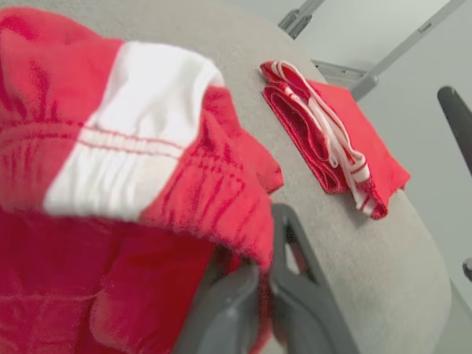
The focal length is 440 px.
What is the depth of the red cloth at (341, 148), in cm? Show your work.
Real size ~ 19.7 cm
Edge pixels: (278, 61), (387, 211)
Apparent size = sqrt((387 - 278)**2 + (211 - 61)**2) = 185 px
Distance = focal length * real size / apparent size = 440 * 19.7 / 185 = 46.9 cm
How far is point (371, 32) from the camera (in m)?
1.50
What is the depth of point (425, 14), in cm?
138.5
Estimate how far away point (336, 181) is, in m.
0.44
